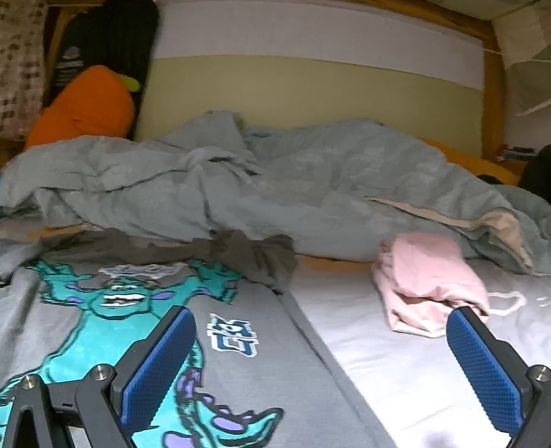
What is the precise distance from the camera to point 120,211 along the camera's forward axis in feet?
2.000

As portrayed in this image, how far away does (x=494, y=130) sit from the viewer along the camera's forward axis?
99.7cm

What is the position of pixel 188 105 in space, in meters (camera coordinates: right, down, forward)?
(-0.339, -0.440, 1.045)

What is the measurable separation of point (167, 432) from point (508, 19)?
4.863 ft

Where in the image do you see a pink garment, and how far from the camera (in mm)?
(426, 282), 296 mm

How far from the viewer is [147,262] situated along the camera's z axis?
0.450 m

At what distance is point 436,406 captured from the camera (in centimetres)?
16.4

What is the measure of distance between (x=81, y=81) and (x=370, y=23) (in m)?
1.149

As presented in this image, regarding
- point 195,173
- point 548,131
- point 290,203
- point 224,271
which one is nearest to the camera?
point 224,271

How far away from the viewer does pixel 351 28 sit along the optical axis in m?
0.984

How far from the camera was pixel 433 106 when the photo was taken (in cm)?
104.6

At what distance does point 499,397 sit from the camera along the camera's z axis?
55mm

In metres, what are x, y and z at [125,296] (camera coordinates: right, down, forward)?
(-0.186, 0.087, 0.331)

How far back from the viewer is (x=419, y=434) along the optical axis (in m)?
0.143

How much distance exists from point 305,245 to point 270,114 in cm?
69.4

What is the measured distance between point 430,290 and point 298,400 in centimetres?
19.0

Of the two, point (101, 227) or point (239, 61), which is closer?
point (101, 227)

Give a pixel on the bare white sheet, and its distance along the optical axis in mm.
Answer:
[420,371], 209 mm

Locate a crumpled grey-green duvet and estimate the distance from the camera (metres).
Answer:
[273,183], 0.615 metres

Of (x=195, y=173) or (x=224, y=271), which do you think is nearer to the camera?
(x=224, y=271)
